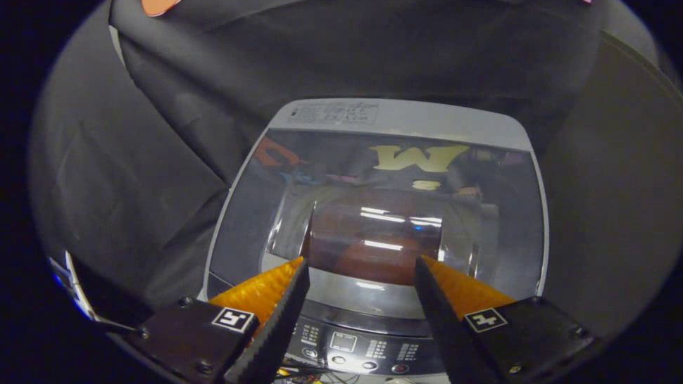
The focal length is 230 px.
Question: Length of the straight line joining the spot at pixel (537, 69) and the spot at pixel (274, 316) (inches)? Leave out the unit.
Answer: 15.8

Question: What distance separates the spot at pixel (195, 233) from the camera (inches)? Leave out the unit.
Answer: 34.5

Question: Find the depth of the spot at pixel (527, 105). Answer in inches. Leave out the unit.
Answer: 9.3

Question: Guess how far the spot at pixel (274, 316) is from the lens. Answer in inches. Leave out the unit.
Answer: 3.4

